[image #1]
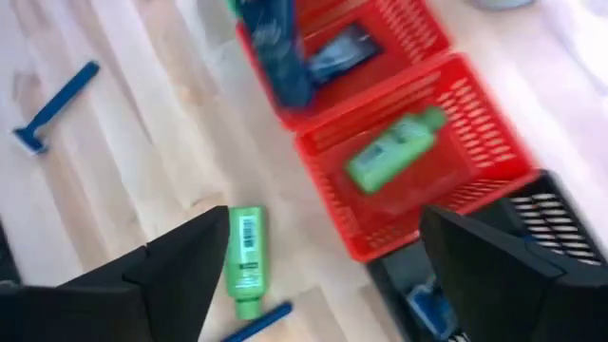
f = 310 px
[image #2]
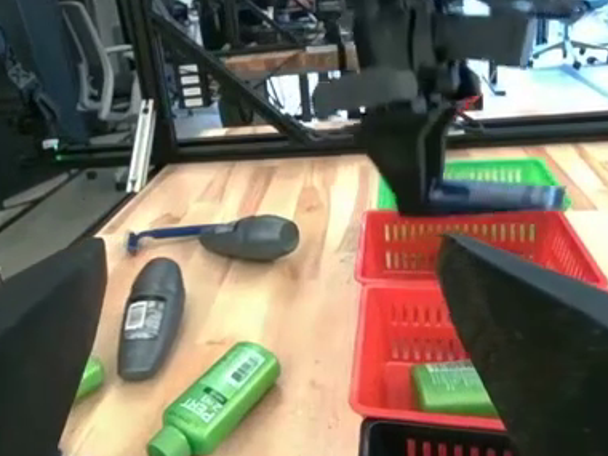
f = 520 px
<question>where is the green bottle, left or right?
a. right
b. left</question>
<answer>b.</answer>
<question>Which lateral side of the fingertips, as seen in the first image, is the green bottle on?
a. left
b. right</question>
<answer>b.</answer>
